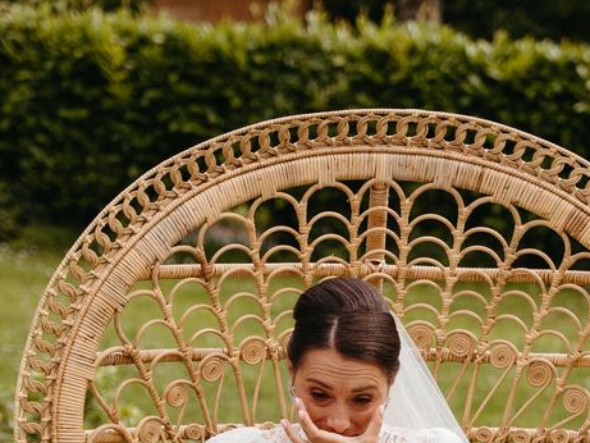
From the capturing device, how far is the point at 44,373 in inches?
88.6

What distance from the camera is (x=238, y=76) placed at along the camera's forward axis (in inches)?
292

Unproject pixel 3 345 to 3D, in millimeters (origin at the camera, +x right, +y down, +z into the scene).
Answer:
(-1532, 649, 5618)

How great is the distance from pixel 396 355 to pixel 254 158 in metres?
0.62

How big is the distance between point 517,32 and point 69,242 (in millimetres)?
6960

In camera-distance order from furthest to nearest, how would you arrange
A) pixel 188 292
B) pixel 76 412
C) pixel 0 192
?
1. pixel 0 192
2. pixel 188 292
3. pixel 76 412

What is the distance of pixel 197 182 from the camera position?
245cm

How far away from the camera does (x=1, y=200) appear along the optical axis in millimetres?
7881

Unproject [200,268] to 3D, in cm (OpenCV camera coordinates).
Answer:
(-22, 11, 247)

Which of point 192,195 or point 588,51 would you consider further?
point 588,51

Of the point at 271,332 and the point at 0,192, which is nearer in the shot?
the point at 271,332

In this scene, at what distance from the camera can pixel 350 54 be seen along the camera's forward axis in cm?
726

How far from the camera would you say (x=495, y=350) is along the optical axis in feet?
8.36

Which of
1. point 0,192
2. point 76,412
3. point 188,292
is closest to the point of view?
point 76,412

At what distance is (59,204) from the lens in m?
7.88

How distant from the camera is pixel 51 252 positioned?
25.3 ft

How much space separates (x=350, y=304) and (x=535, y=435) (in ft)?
2.22

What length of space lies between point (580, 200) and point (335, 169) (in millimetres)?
570

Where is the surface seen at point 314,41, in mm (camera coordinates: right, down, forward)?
(132, -1234, 7348)

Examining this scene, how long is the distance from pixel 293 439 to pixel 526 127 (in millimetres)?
5453

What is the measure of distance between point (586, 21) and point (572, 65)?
19.6ft

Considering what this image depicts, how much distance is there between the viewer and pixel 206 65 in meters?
7.47

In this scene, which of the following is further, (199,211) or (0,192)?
(0,192)
